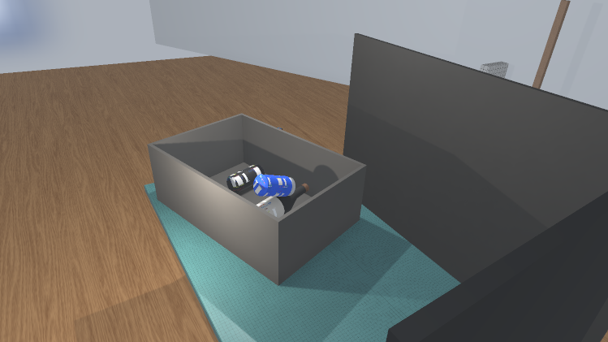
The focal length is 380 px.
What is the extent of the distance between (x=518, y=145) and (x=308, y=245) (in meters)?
0.720

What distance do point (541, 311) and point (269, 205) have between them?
856 millimetres

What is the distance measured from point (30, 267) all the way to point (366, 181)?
5.651 feet

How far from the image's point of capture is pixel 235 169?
5.204ft

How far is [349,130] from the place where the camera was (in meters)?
1.885

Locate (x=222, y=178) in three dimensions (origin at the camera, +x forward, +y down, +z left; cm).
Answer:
(152.3, 2.9, 31.9)

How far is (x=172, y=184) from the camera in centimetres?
126.5

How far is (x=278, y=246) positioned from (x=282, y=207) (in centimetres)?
25.8

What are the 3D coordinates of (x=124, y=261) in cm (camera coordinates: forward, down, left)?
(203.3, 46.8, 92.3)

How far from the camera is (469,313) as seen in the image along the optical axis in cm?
30.9

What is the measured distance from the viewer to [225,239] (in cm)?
116.2

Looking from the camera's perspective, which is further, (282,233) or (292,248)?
(292,248)

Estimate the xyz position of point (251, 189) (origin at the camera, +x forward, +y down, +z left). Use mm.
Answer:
(1460, 71, 199)

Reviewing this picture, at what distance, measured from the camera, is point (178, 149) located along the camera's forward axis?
1.368 metres

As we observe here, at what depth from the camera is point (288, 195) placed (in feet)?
4.053

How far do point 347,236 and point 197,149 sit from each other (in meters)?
0.636

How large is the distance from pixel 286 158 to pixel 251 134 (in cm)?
19.6

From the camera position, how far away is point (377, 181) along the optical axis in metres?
1.796

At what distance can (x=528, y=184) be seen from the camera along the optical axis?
3.783 ft
